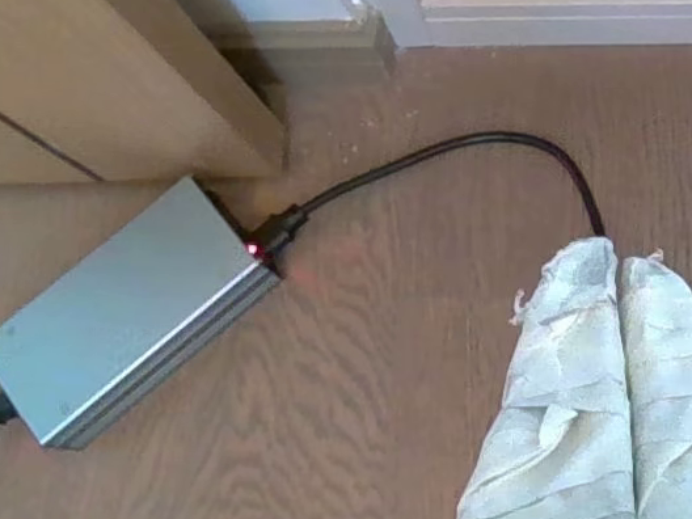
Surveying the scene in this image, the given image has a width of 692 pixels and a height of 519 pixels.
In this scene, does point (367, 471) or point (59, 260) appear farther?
point (59, 260)

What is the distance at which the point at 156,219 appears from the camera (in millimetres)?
739

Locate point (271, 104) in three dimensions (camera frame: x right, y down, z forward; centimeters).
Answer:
(-6.1, -13.7, 80.1)

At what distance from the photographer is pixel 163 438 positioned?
74.4 cm

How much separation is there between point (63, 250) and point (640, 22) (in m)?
0.538

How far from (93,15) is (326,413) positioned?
1.122 feet

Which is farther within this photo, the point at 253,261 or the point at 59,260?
the point at 59,260

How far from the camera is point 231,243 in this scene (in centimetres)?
70.8

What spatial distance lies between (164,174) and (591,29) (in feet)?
1.259

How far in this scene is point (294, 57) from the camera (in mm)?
764

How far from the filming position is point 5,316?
32.13 inches

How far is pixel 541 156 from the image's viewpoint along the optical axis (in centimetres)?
72.1

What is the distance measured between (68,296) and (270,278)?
0.158m

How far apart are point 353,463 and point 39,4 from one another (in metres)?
0.386

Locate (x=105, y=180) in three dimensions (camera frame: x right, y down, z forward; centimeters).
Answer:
(-19.9, -6.6, 79.4)

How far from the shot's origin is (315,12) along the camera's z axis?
2.343 ft

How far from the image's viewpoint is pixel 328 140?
780 millimetres

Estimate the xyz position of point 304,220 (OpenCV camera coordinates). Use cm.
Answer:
(-3.2, -3.2, 75.9)

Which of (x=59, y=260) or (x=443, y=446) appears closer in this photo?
(x=443, y=446)

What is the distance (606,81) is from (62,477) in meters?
0.565

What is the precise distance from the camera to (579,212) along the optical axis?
698 mm
